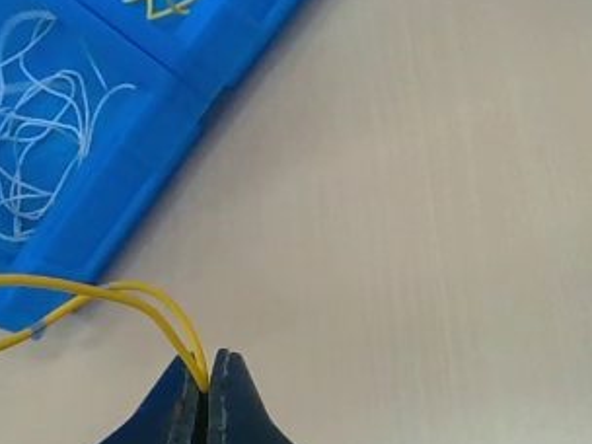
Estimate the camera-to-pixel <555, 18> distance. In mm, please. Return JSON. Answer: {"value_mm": 322}
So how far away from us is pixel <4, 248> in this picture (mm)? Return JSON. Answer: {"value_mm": 451}
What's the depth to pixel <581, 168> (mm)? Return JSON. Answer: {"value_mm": 292}
